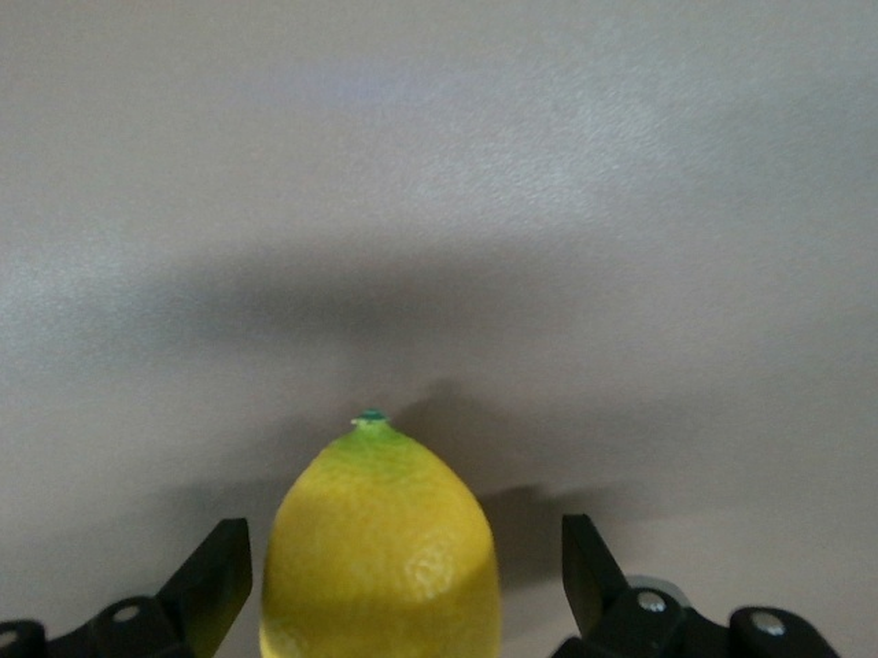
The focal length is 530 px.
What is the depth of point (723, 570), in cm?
17.0
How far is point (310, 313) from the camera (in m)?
0.157
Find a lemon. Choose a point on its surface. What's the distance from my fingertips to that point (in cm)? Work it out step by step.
Where the fingertips would meet: pixel (407, 524), depth ≈ 16.4 cm
Lemon: pixel (382, 562), depth ≈ 11.7 cm
Ahead = object depth - fingertip depth = 11.7 - 16.4 = -4.7 cm
Right of the fingertips ≈ -0.3 cm
Down from the fingertips ≈ -0.8 cm
Total distance = √(ahead² + right² + down²) = √((-4.7)² + (-0.3)² + (-0.8)²) = 4.8 cm
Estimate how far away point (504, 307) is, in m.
0.155
